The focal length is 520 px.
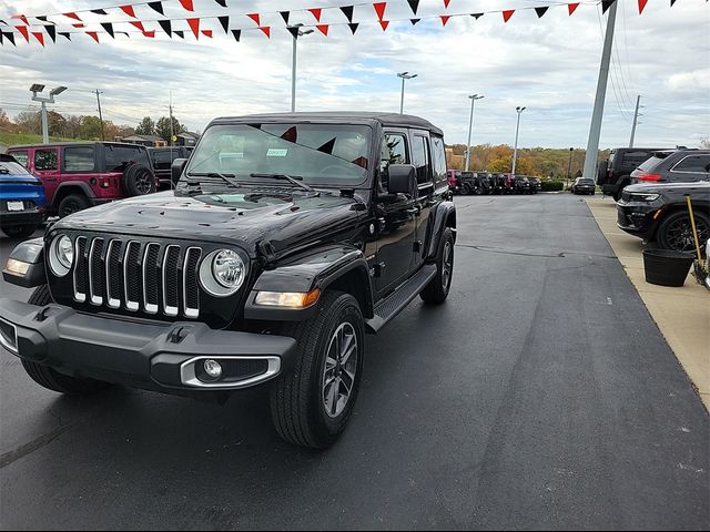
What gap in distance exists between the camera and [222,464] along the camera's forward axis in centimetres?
274

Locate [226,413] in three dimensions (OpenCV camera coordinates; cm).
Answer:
(-81, 94, 330)

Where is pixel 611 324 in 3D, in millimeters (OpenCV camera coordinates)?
(2660, 603, 5398)

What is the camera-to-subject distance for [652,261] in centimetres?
708

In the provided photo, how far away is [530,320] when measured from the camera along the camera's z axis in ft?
17.9

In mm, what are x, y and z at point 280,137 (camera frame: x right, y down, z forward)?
(-581, -995, 4047)

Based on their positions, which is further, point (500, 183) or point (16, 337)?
point (500, 183)

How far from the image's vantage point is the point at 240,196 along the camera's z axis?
3.55 metres

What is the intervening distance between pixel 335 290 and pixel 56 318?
1.44 meters

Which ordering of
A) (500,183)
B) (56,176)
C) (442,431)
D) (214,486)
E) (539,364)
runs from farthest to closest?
(500,183) → (56,176) → (539,364) → (442,431) → (214,486)

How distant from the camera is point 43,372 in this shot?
318cm

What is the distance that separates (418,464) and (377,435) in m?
0.38

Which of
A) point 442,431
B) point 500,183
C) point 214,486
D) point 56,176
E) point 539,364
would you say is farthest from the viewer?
point 500,183

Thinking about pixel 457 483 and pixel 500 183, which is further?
pixel 500 183

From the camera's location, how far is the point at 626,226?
941cm

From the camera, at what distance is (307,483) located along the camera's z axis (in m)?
2.61

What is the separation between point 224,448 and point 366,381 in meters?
1.25

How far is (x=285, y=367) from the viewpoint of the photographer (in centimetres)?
243

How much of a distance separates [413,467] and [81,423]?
6.51 ft

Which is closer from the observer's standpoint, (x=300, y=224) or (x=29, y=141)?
(x=300, y=224)

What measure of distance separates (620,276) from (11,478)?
7.69 m

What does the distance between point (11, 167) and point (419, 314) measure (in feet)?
26.1

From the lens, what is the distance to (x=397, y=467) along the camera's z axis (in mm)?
2760
